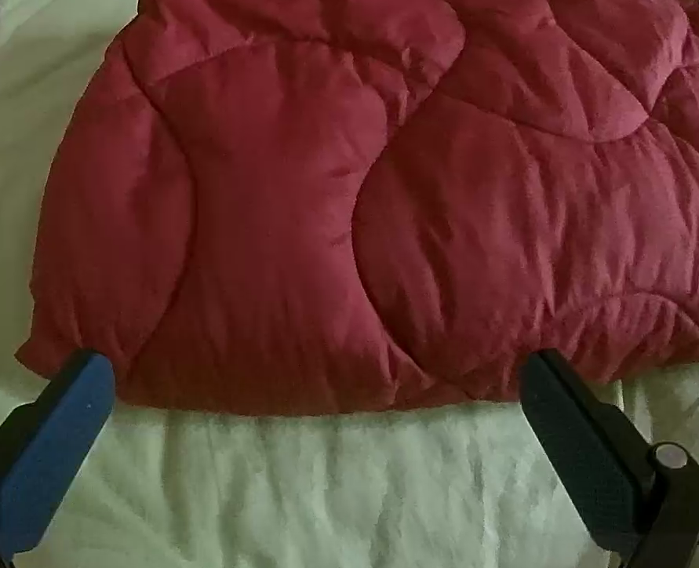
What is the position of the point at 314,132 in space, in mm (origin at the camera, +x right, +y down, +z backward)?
(-14, -62, -190)

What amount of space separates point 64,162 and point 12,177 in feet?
0.47

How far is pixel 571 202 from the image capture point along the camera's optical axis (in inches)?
7.04

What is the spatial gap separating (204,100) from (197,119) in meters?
0.01

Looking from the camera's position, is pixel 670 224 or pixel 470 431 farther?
pixel 470 431

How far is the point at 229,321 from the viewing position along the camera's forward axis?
0.17 metres

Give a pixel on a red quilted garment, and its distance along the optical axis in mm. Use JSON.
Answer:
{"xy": [418, 202], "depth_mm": 179}

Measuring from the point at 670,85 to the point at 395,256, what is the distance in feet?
0.68

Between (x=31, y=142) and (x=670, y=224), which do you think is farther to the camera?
(x=31, y=142)

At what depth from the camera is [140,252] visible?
0.565 feet

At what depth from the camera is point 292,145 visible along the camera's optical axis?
187 millimetres

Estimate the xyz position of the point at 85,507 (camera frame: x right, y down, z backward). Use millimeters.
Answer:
(-128, 118, -198)

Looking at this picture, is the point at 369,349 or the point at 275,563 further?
the point at 275,563

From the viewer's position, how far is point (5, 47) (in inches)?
12.89

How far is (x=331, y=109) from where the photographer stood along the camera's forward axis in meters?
0.20

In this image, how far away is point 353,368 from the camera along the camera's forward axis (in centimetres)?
17.2

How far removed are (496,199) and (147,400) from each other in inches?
6.44

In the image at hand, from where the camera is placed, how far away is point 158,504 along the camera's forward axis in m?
0.21
